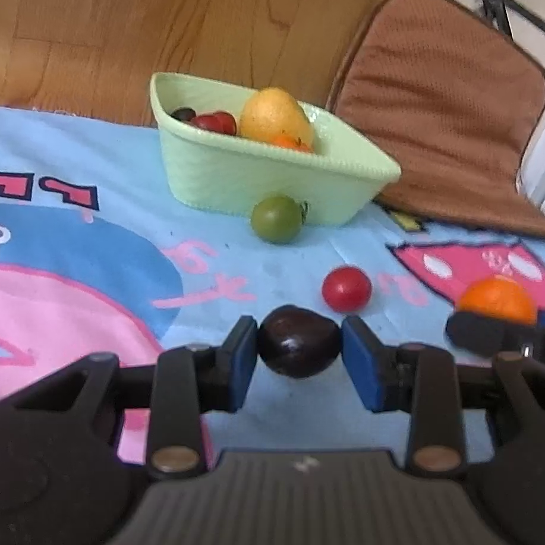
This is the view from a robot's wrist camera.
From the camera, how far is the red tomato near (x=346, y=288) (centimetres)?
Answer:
22.2
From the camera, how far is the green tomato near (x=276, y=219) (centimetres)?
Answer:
25.5
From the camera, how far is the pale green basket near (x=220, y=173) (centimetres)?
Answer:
25.0
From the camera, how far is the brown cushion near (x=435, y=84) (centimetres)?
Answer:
49.7
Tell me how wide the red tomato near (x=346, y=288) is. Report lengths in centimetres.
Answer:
2.5
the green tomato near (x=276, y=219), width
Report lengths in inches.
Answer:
1.2
